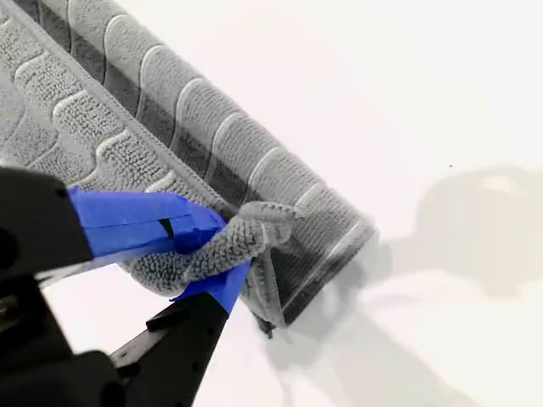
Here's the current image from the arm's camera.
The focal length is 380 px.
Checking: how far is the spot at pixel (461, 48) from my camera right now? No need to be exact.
approximately 15 centimetres
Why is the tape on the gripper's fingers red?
It's blue, not red.
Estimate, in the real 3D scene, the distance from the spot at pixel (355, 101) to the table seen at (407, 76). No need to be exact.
approximately 2 centimetres
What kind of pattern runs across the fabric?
Light wavy lines
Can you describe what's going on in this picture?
A black gripper with blue-covered fingertips is pinching part of a gray, wavy-patterned towel on a white surface.
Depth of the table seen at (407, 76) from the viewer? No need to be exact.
approximately 16 centimetres
